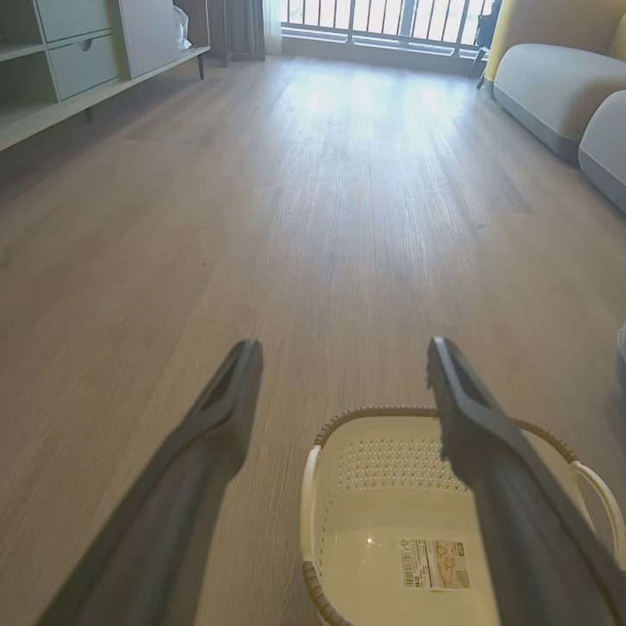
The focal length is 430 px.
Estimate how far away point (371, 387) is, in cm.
72.1
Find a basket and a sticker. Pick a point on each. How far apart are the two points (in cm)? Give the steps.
Basket: pixel (389, 536), depth ≈ 51.9 cm
Sticker: pixel (431, 557), depth ≈ 50.3 cm
Gap in the image plane ≈ 5.2 cm
Depth gap = 51.9 - 50.3 = 1.6 cm
Straight-line distance = sqrt(gap in the image plane^2 + depth gap^2) = sqrt(5.2^2 + 1.6^2) = 5.4 cm
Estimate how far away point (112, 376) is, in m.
0.693
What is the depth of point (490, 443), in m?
0.075
